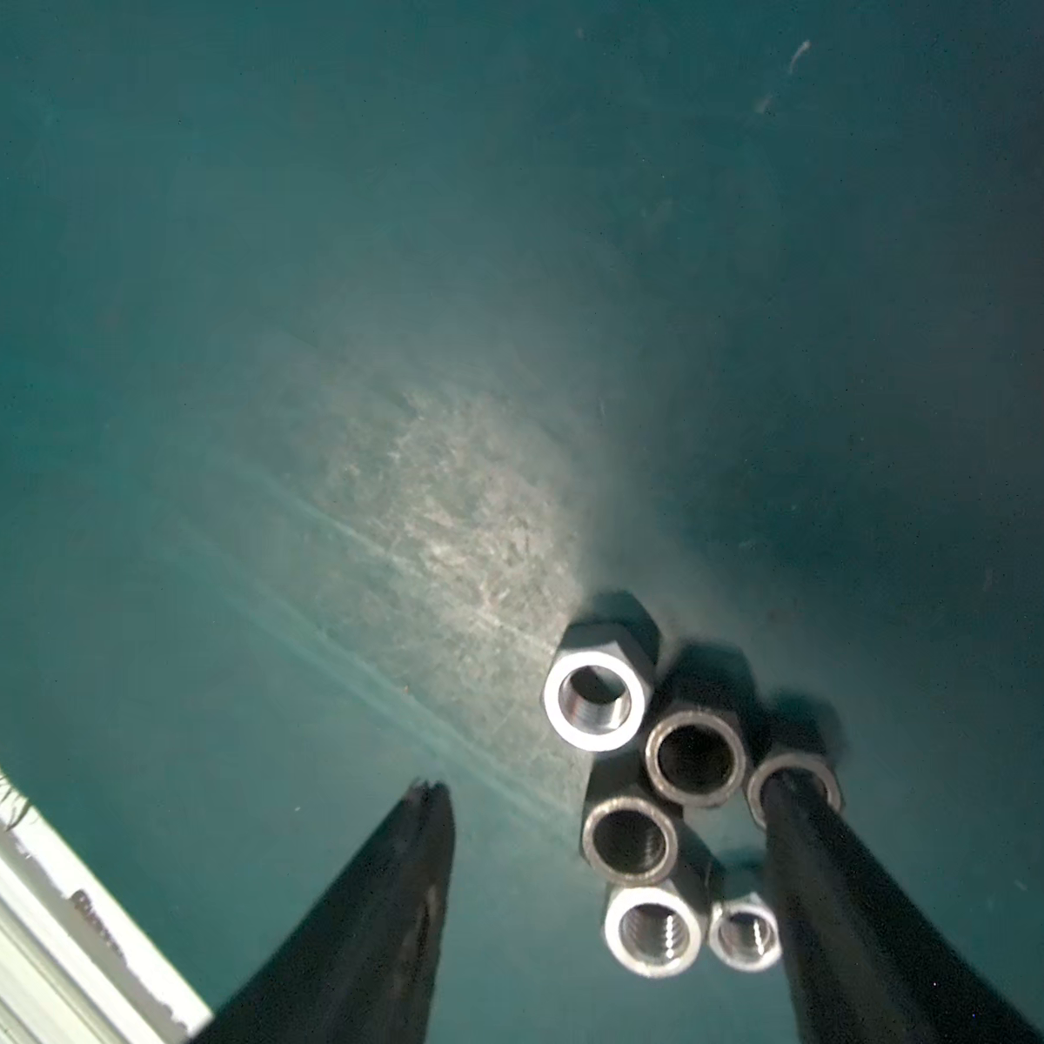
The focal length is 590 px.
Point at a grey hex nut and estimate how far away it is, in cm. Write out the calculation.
Position in the image: (633, 824)
Opposite edges: (582, 818), (680, 818)
Size in the image = 680 - 582 = 98 px
Physical size ≈ 2.3 cm
Distance = focal length · physical size / size in the image = 590 · 2.3 / 98 = 13.8 cm
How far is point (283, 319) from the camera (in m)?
0.14
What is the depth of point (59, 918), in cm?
17.8
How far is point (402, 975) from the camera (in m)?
0.07
